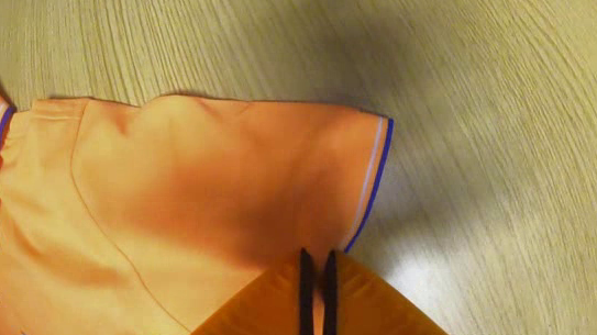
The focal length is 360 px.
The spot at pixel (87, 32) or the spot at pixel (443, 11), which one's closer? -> the spot at pixel (443, 11)
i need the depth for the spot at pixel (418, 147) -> 14.2 centimetres
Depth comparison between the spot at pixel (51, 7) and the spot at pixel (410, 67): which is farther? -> the spot at pixel (51, 7)
